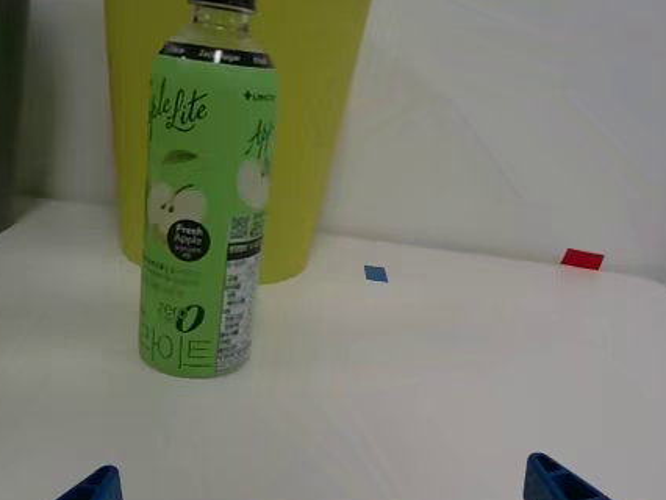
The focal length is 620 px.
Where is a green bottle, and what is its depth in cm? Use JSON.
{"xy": [213, 105], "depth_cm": 27.7}
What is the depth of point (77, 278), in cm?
43.8
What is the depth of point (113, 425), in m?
0.287
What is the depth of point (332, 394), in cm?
34.3
